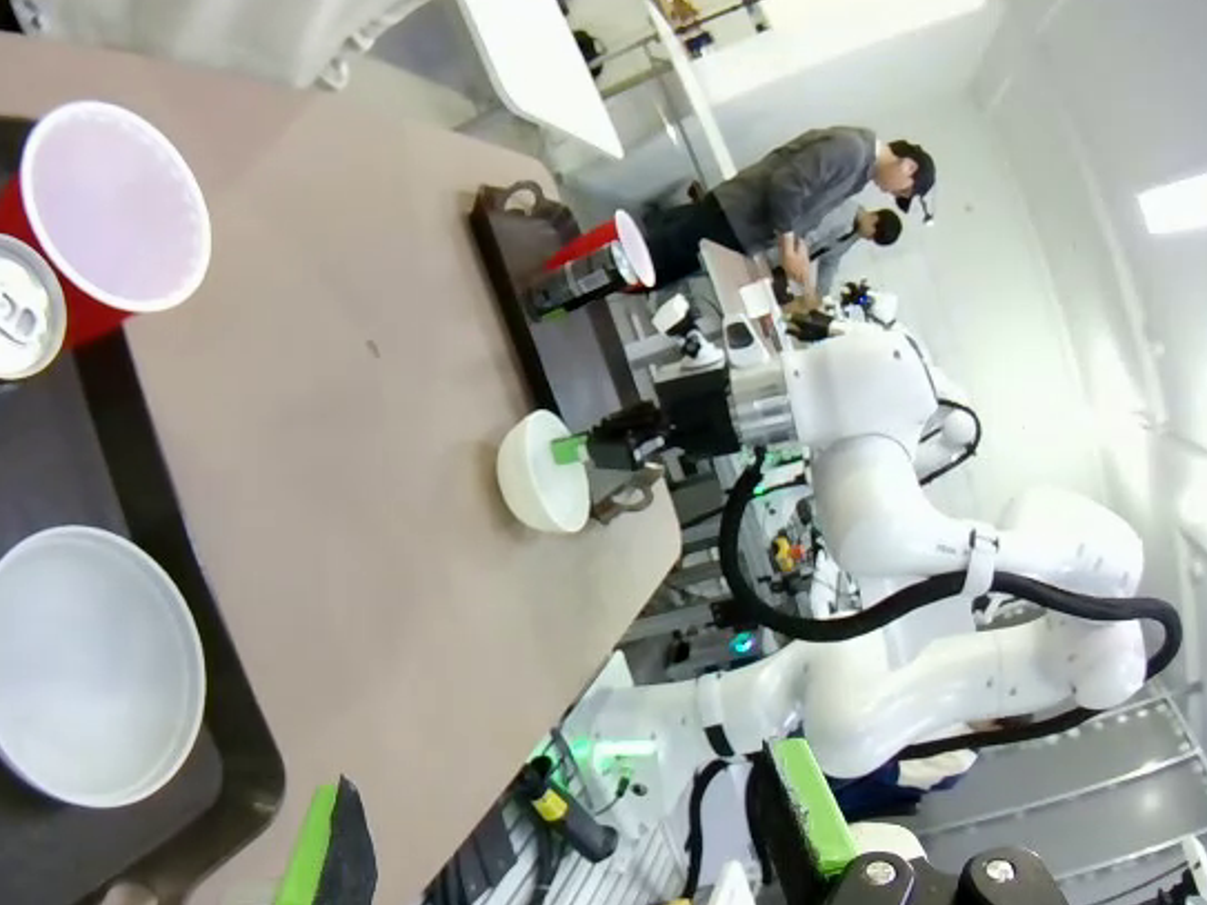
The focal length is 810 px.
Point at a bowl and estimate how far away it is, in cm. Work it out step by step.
Pixel: (547, 492)
Edge pixels: (519, 424), (566, 532)
Span in pixels = sqrt((566 - 519)^2 + (532 - 424)^2) = 118 px
Physical span ≈ 11.1 cm
Depth = focal length * physical span / span in pixels = 810 * 11.1 / 118 = 76.2 cm
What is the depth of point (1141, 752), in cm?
311.3
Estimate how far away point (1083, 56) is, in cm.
271.6
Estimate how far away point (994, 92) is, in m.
3.477
